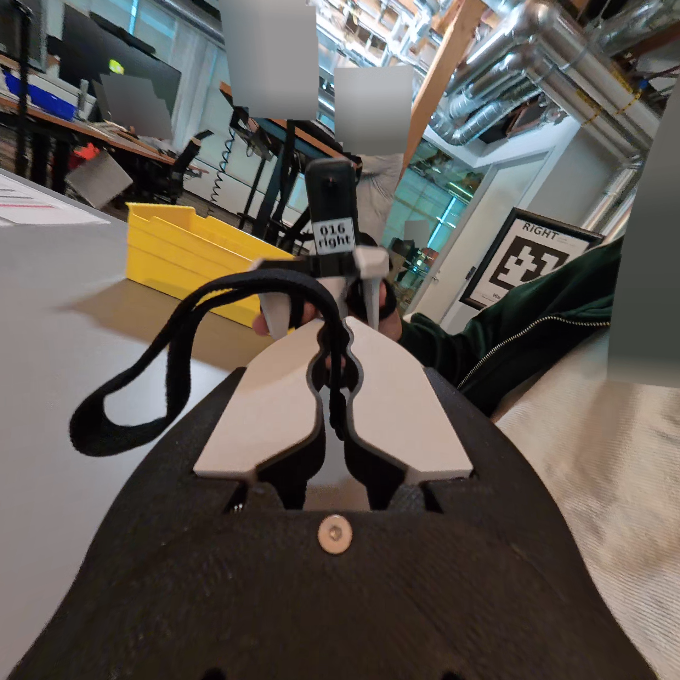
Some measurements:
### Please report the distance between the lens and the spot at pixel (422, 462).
That's 6.6 centimeters.

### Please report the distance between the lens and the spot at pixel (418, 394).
That's 8.4 centimeters.

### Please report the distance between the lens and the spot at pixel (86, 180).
That's 252.6 centimeters.

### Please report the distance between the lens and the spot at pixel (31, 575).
That's 13.1 centimeters.

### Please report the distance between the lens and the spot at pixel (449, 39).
That's 229.7 centimeters.

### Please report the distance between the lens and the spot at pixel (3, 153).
That's 288.0 centimeters.

